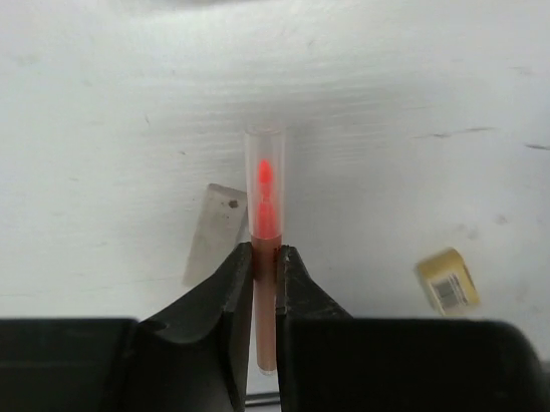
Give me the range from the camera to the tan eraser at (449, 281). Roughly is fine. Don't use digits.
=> Two hundred one millimetres
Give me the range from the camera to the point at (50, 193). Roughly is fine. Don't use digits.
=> One hundred ninety-two millimetres
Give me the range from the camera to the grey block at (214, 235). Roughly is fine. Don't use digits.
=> Two hundred two millimetres
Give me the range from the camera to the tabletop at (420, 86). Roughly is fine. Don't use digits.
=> One hundred seventy-four millimetres
